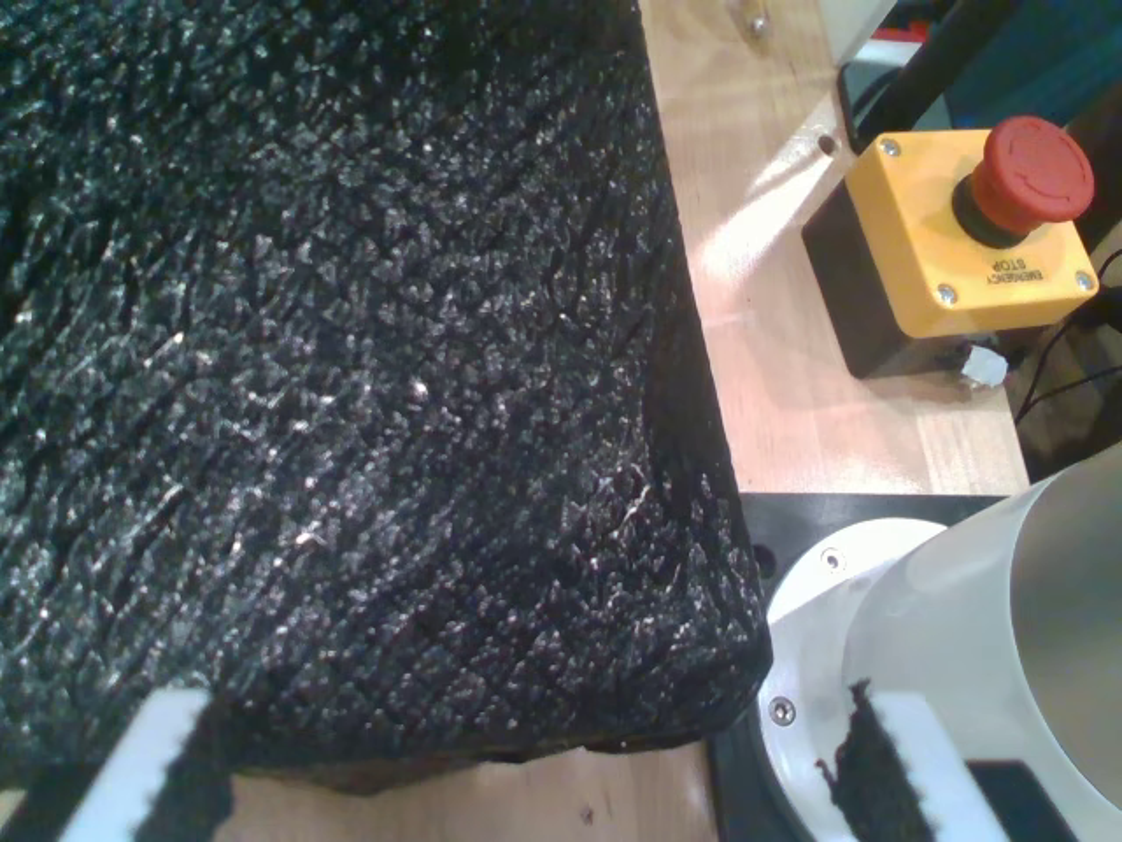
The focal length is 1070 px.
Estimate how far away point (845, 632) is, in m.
0.32
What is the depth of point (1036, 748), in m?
0.24
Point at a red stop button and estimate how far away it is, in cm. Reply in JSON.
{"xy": [1035, 179], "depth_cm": 33.7}
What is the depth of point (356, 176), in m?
0.27
